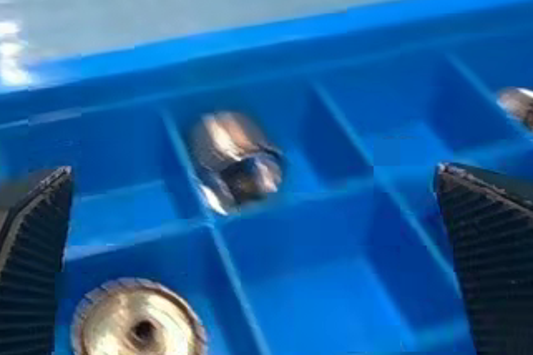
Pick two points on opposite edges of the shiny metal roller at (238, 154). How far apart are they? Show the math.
Actual size ≈ 2.6 cm
Opposite edges: (198, 172), (269, 141)
Size in pixels = √((269 - 198)² + (172 - 141)²) = 77 px
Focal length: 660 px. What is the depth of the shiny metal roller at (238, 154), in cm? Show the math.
Distance from the camera = focal length × actual size / size in pixels = 660 × 2.6 / 77 = 22.3 cm
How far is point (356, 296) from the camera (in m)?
0.208
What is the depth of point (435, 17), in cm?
24.2
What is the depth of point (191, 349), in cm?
17.8
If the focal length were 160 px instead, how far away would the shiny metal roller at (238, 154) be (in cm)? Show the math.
Distance from the camera = focal length × actual size / size in pixels = 160 × 2.6 / 77 = 5.4 cm
